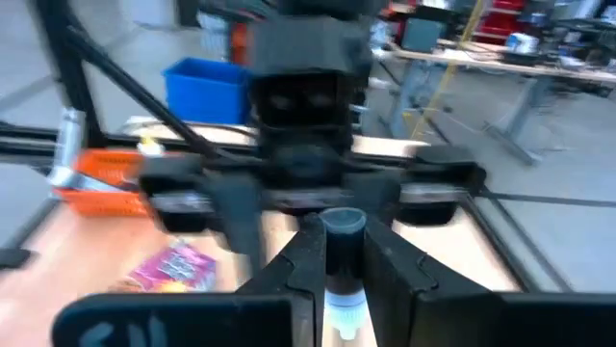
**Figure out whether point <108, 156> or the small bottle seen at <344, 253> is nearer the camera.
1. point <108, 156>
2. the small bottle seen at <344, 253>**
2

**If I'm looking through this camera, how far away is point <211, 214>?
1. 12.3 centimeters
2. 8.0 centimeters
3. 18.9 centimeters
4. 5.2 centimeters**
3

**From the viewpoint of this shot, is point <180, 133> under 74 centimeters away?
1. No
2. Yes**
2

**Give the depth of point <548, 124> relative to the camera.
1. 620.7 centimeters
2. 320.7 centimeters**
2

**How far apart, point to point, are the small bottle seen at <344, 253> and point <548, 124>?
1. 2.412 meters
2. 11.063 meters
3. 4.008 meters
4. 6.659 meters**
3

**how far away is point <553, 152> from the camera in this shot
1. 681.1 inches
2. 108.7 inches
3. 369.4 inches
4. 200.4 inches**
2

